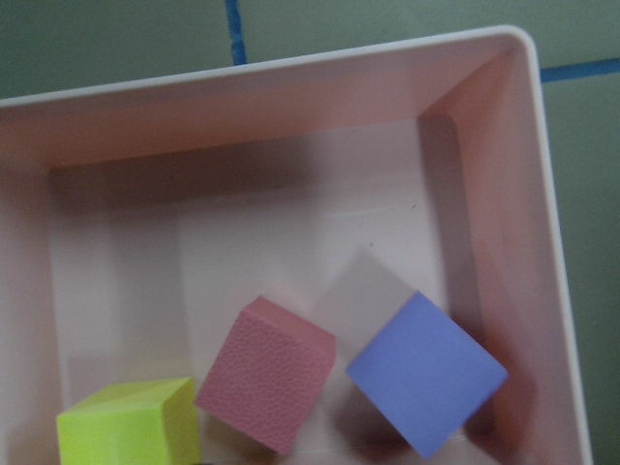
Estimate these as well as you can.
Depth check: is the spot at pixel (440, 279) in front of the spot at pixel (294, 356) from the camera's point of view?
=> no
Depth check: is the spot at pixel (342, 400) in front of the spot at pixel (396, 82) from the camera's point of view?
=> no
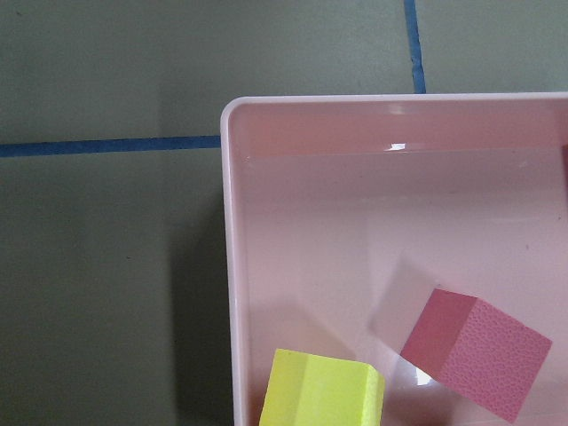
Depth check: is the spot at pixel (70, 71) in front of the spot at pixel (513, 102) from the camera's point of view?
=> no
